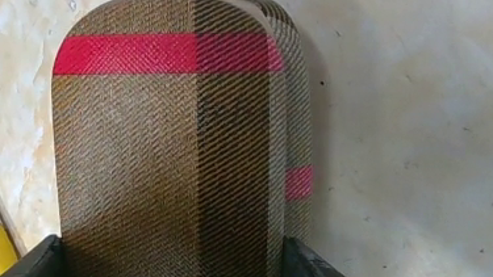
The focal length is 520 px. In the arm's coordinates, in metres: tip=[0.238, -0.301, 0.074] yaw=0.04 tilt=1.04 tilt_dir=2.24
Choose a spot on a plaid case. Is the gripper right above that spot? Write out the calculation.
Plaid case: pixel (168, 93)
Spot straight below the gripper: (180, 245)
Gap right in the image ≈ 0.016 m, after correcting for the viewing angle (in raw pixels, the point is left of the landing spot)
Gap up in the image ≈ 0.041 m
Image right, in the arm's axes = (cos(yaw), sin(yaw)) = (cos(0.04), sin(0.04)) = (0.999, 0.040)
Image up, in the arm's axes = (-sin(yaw), cos(yaw)) = (-0.040, 0.999)
Move = gap right * image right + gap up * image up = 0.016 * (0.999, 0.040) + 0.041 * (-0.040, 0.999) = (0.014, 0.042) m
Target = tip + move = (0.238, -0.301) + (0.014, 0.042) = (0.252, -0.259) m
Length of the move = sqrt(0.014^2 + 0.042^2) = 0.044 m
Lined up (within 0.02 m)? 0.044 >= 0.02, so no
